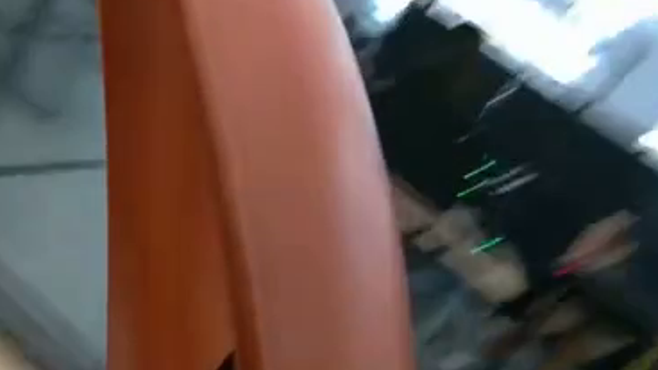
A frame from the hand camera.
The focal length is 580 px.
farther from camera: the orange plate seen at (253, 208) or the spot at (512, 227)? Answer: spot at (512, 227)
How much distance separates the camera from the spot at (25, 236) in m? Digits only. Answer: 2.02
How far away does the spot at (646, 13) sit from the point where this was shot in m? Digits only. Answer: 3.07
Which one is farther, camera-wise: the spot at (528, 18) or the spot at (487, 274)? Answer: spot at (528, 18)
Find the distance between the spot at (621, 213) and the camera. I need it in m. Digits only. Answer: 2.65
